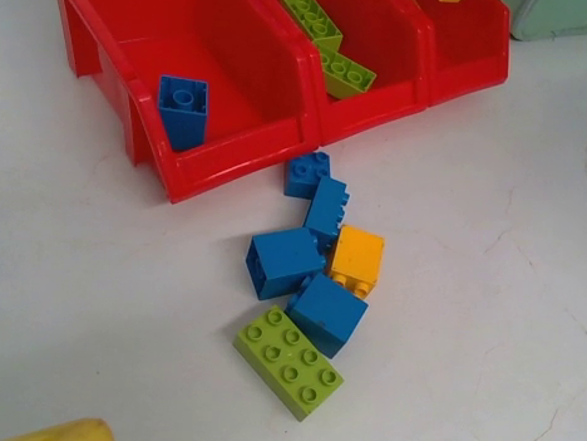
At its longest, the green lego at (292, 367) measures roughly 6 centimeters.
The span of the green lego at (292, 367) from edge to edge is 3 centimeters.
The span of the blue brick at (325, 310) from edge to edge is 4 centimeters.
Of the green brick at (304, 8) and the blue brick at (325, 310), the one nearer the lens is the blue brick.
The z-distance from the camera to the green lego at (292, 367) is 29 centimeters.
